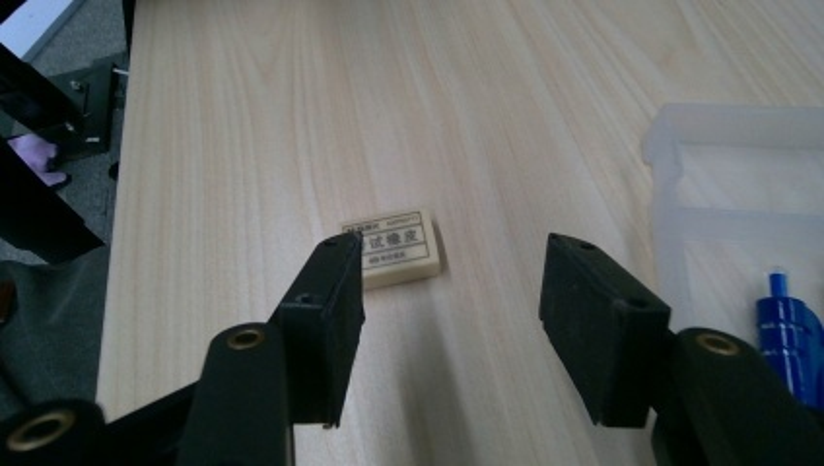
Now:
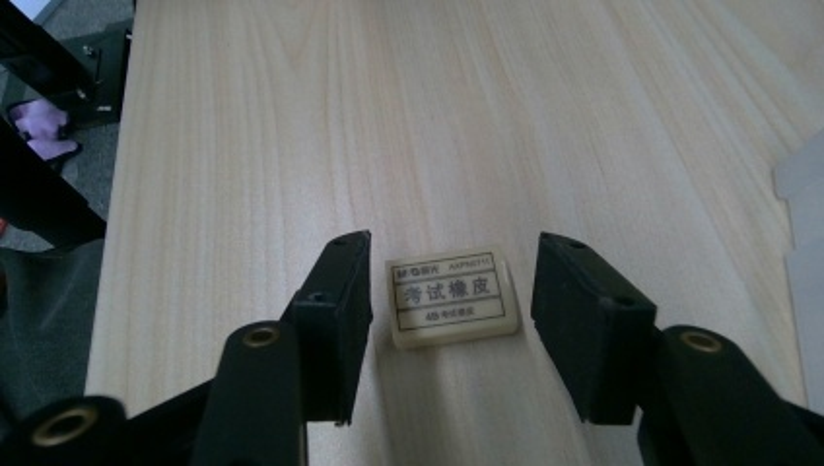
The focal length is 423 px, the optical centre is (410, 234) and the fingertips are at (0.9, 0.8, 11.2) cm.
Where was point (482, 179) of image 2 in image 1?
[417, 161]
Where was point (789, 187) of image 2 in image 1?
[651, 153]
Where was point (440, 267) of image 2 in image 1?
[379, 224]
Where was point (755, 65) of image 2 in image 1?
[631, 63]
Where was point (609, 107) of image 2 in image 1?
[518, 101]
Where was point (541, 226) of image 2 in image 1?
[463, 194]
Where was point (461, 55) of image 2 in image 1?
[401, 66]
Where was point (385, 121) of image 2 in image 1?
[341, 121]
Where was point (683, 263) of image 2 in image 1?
[572, 214]
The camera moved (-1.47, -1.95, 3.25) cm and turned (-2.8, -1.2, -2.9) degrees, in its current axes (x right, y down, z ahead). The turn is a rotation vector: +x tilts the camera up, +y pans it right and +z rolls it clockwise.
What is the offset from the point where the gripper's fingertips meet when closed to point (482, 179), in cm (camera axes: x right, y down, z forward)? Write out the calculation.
In image 1: (417, 161)
Lens distortion: small
Without the rotation = (417, 161) rotated by (2.8, 1.2, 2.9) degrees = (430, 140)
Disparity in x = 430 - 482 = -52 px
Pixels from centre = 430 - 410 = 20 px
Depth = (focal length × move right - pixels from centre × move ahead) / disparity = (423 × (-1.47) - 20 × 3.25) / (-52) = (-621.81 - 65) / (-52) = -686.81 / (-52) = 13.2 cm
Right of the camera = (x - centre x) × depth / focal length = (482 - 410) × 13.2 / 423 = 2.2 cm
Down from the camera = (y - centre y) × depth / focal length = (179 - 234) × 13.2 / 423 = -1.7 cm
From the fingertips = (right, down, depth) - fingertips = (2.2, -1.7, 13.2) - (0.9, 0.8, 11.2) = (1.3, -2.5, 2.0) cm
Is that point where the fingertips would close? no
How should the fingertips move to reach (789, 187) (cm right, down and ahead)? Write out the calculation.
In image 1: (651, 153)
Lens distortion: small
Without the rotation = (651, 153) rotated by (2.8, 1.2, 2.9) degrees = (670, 143)
Disparity in x = 670 - 789 = -119 px
Pixels from centre = 670 - 410 = 260 px
Depth = (focal length × move right - pixels from centre × move ahead) / disparity = (423 × (-1.47) - 260 × 3.25) / (-119) = (-621.81 - 845) / (-119) = -1466.81 / (-119) = 12.3 cm
Right of the camera = (x - centre x) × depth / focal length = (789 - 410) × 12.3 / 423 = 11.0 cm
Down from the camera = (y - centre y) × depth / focal length = (187 - 234) × 12.3 / 423 = -1.4 cm
From the fingertips = (right, down, depth) - fingertips = (11.0, -1.4, 12.3) - (0.9, 0.8, 11.2) = (10.1, -2.2, 1.1) cm
Is that point where the fingertips would close? no
